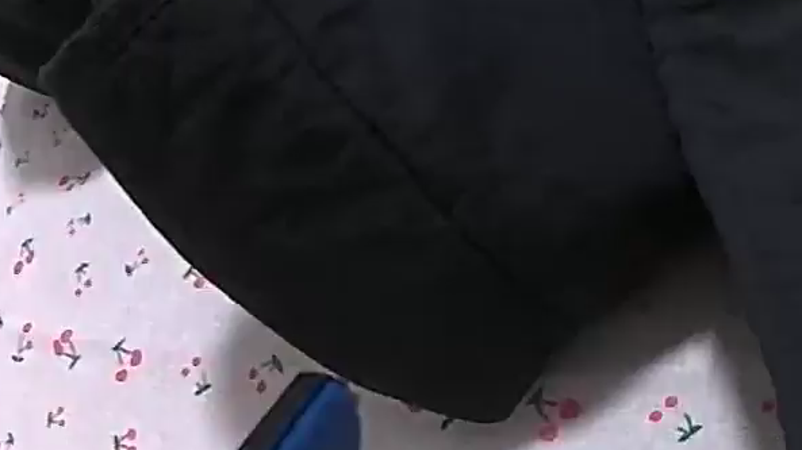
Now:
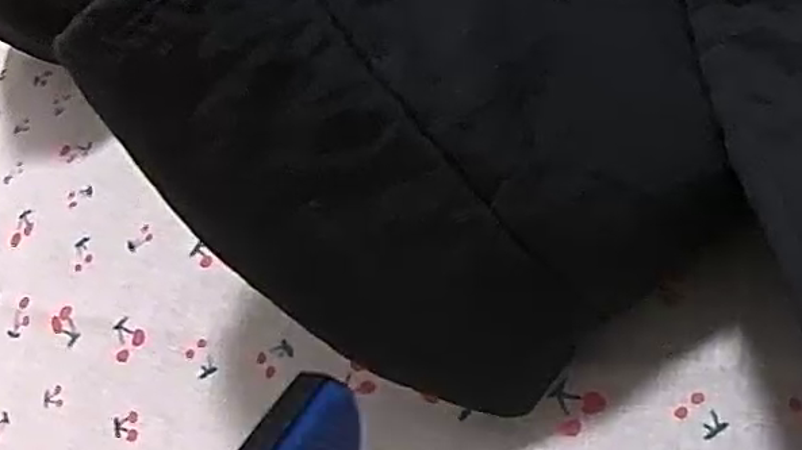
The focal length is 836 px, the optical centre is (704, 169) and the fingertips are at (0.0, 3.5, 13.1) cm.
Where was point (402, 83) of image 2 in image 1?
[364, 100]
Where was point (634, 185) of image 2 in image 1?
[591, 192]
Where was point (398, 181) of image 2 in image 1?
[362, 196]
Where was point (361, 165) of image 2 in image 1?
[327, 181]
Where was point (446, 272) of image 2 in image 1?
[414, 283]
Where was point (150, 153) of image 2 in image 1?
[133, 177]
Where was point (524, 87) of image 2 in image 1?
[480, 100]
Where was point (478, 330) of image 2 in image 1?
[448, 339]
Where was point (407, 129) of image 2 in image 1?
[370, 145]
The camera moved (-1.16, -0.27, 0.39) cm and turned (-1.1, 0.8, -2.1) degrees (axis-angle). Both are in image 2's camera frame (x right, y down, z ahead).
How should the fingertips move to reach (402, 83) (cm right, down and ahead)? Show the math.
Match in image 1: (364, 100)
Lens distortion: too large to triangulate
Estimated depth ~ 14.9 cm
Right of the camera ~ -5.7 cm
Down from the camera ~ -1.6 cm
Offset = (right, down, depth) - fingertips = (-5.7, -1.6, 14.9) - (0.0, 3.5, 13.1) = (-5.7, -5.1, 1.8) cm
If I closed now, would that point be between the fingertips? no
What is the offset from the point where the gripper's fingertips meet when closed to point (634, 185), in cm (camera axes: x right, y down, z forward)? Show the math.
Match in image 1: (591, 192)
Lens distortion: small
With the camera's turn undone = (591, 192) rotated by (1.1, -0.8, 2.1) degrees = (579, 172)
Disparity in x = 579 - 634 = -55 px
Pixels from centre = 579 - 704 = -125 px
Depth = (focal length * move right - pixels from centre * move ahead) / disparity = (836 * (-1.16) - (-125) * 0.39) / (-55) = (-969.76 - (-48.75)) / (-55) = -921.01 / (-55) = 16.7 cm
Right of the camera = (x - centre x) * depth / focal length = (634 - 704) * 16.7 / 836 = -1.4 cm
Down from the camera = (y - centre y) * depth / focal length = (185 - 169) * 16.7 / 836 = 0.3 cm
Offset = (right, down, depth) - fingertips = (-1.4, 0.3, 16.7) - (0.0, 3.5, 13.1) = (-1.4, -3.2, 3.6) cm
If I closed now, would that point be between the fingertips? no
